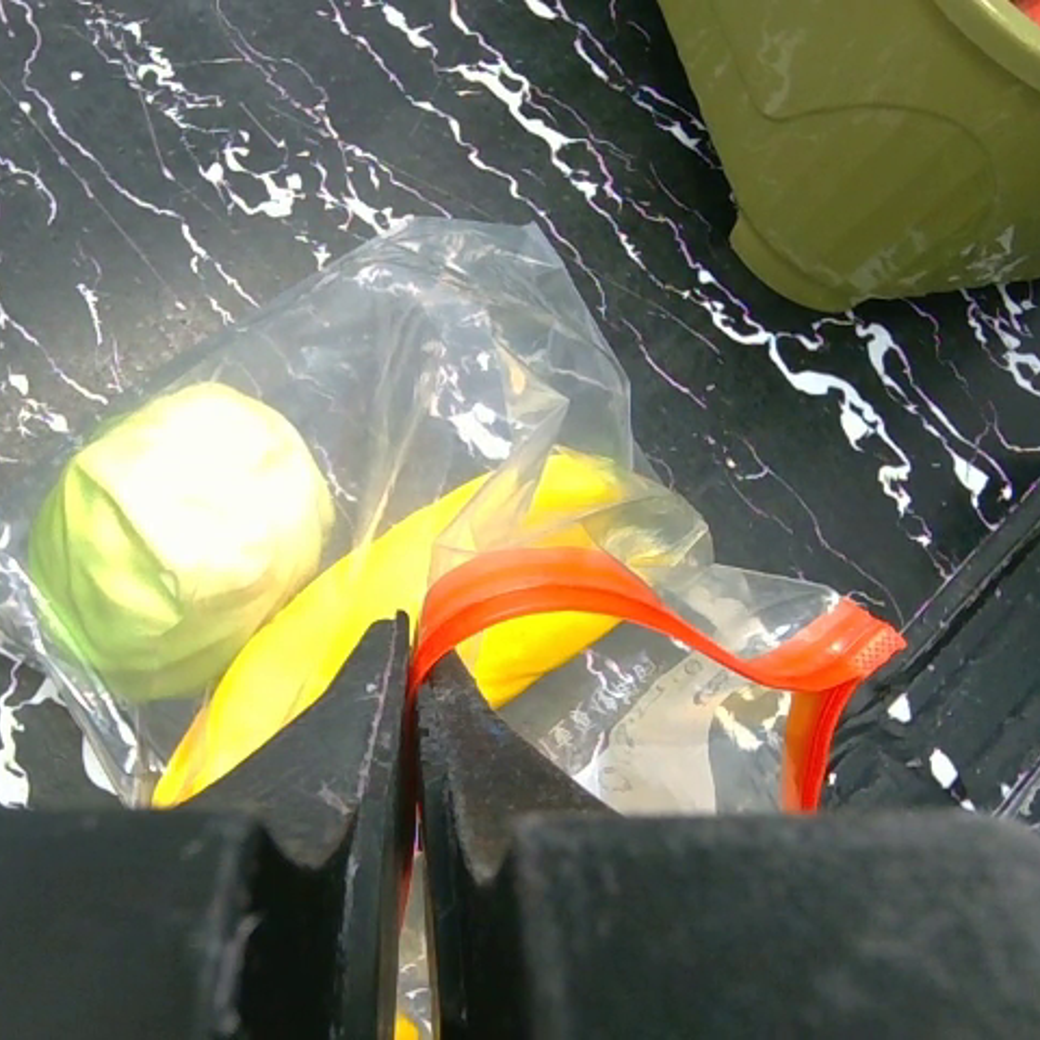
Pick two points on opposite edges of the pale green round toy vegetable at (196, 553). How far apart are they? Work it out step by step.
Real size ≈ 7.0 cm
Endpoints: (85, 447), (265, 619)
Size in the image = sqrt((265 - 85)^2 + (619 - 447)^2) = 249 px
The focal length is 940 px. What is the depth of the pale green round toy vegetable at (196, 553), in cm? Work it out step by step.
Depth = focal length * real size / size in the image = 940 * 7.0 / 249 = 26.4 cm
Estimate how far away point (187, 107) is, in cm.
40.6
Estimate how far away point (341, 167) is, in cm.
41.3
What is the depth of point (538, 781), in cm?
8.6
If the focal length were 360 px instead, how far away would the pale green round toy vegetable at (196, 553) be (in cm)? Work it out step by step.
Depth = focal length * real size / size in the image = 360 * 7.0 / 249 = 10.1 cm
